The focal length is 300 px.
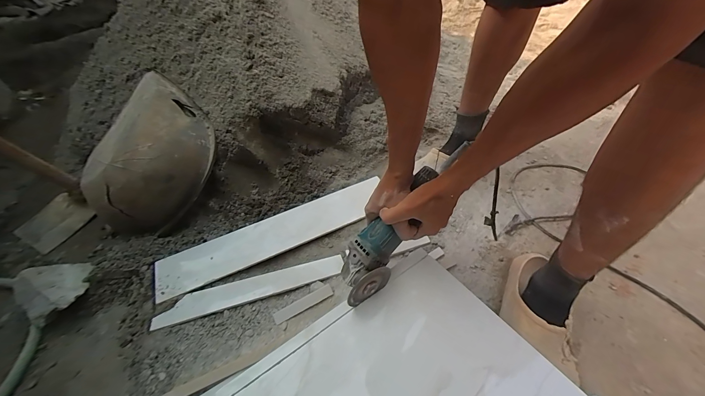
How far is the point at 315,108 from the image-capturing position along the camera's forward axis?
2.677 feet

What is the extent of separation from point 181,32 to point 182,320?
75.6 cm

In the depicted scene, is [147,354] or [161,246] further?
[161,246]

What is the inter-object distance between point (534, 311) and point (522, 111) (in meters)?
0.342

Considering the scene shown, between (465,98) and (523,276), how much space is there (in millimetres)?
409

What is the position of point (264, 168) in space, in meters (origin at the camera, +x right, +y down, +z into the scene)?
(-0.244, -0.081, 0.835)

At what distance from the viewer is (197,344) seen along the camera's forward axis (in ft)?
1.892

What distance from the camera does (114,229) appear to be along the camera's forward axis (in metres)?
0.785

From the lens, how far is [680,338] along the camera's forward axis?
0.502 m

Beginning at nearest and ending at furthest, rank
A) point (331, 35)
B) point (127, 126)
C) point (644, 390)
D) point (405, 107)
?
point (405, 107), point (644, 390), point (127, 126), point (331, 35)

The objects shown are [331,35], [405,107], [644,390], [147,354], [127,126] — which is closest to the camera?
[405,107]

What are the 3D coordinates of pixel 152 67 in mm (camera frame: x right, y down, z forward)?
(-561, -365, 845)

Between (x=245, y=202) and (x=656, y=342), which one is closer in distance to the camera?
(x=656, y=342)

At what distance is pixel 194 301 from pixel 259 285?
0.443ft

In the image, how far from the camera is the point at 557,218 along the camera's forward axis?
68.5 cm

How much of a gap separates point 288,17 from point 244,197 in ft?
1.640

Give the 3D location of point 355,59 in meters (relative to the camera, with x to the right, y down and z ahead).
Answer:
(0.009, -0.413, 0.899)

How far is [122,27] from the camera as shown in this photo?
91.6cm

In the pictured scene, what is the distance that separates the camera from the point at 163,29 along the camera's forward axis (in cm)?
86.0

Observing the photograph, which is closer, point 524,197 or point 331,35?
point 524,197

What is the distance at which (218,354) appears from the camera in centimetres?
56.7

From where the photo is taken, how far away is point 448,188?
0.424 m

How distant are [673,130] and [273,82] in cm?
73.6
